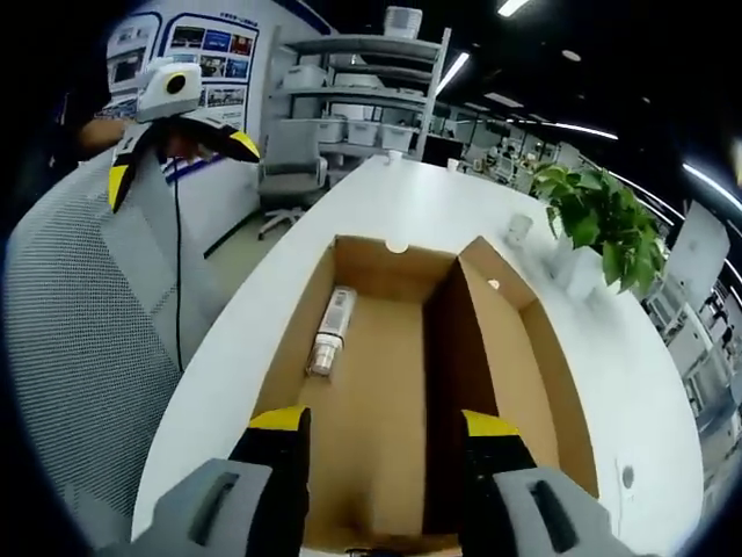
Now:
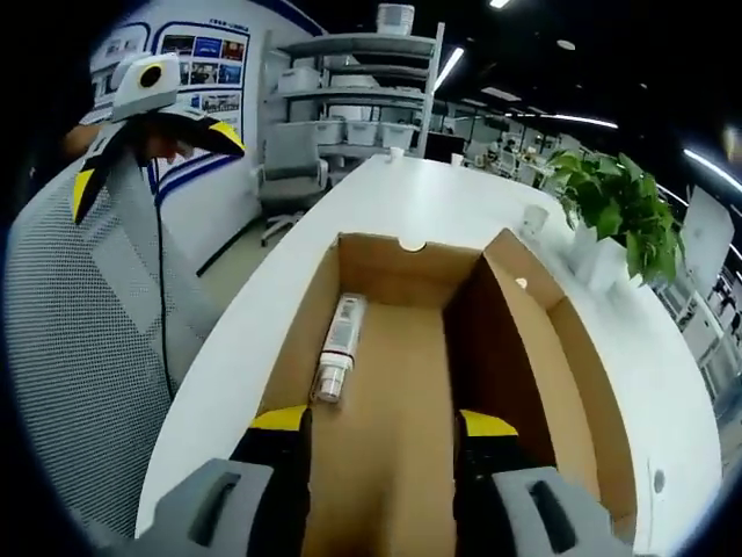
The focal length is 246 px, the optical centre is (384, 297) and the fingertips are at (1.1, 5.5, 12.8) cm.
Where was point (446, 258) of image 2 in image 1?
[426, 260]
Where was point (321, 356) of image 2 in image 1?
[317, 337]
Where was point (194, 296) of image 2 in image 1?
[203, 282]
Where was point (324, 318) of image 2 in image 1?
[319, 307]
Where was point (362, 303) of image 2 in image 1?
[352, 295]
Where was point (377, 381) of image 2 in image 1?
[362, 362]
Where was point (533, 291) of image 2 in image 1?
[506, 293]
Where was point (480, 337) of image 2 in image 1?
[451, 329]
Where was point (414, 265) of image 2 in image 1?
[398, 265]
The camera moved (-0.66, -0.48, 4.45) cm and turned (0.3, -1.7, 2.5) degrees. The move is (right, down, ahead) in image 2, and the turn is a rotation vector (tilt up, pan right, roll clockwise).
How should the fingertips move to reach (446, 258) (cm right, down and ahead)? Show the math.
Match in image 1: (426, 260)
Lens distortion: too large to triangulate
Depth by eye: about 25.2 cm
Right of the camera: about 6.7 cm
Down from the camera: about -4.2 cm
From the fingertips = (right, down, depth) - fingertips = (6.7, -4.2, 25.2) - (1.1, 5.5, 12.8) = (5.6, -9.7, 12.4) cm
Would closing now pinch that exact spot? no
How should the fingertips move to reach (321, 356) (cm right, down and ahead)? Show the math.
Match in image 1: (317, 337)
Lens distortion: too large to triangulate
Depth by eye: about 20.1 cm
Right of the camera: about -5.3 cm
Down from the camera: about 5.1 cm
From the fingertips = (right, down, depth) - fingertips = (-5.3, 5.1, 20.1) - (1.1, 5.5, 12.8) = (-6.4, -0.4, 7.3) cm
Would closing now pinch that exact spot? no
